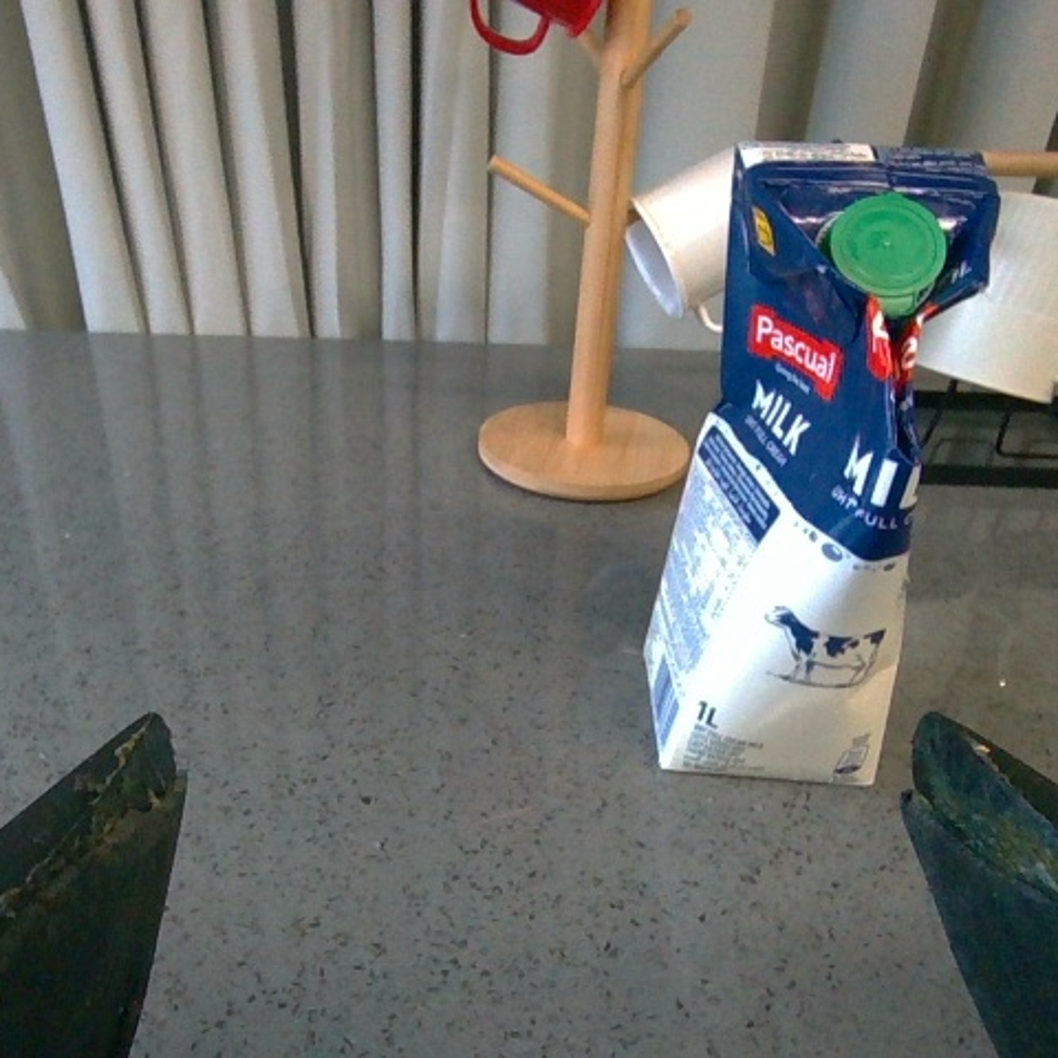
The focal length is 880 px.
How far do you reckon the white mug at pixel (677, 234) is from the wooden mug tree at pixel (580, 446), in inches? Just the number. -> 5.2
